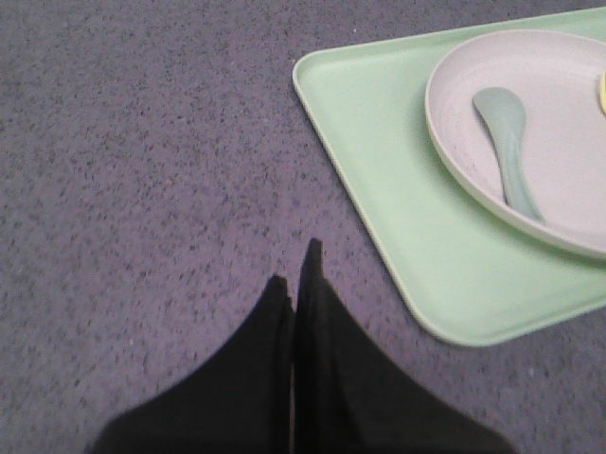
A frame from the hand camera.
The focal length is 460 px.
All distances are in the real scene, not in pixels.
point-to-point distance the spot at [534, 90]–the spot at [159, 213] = 320mm
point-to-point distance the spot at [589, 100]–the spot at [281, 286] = 384mm
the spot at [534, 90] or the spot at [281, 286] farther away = The spot at [534, 90]
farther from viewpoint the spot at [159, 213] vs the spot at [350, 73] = The spot at [350, 73]
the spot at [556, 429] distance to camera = 234mm
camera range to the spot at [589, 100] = 393mm
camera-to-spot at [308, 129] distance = 352mm
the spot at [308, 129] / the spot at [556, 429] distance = 241mm
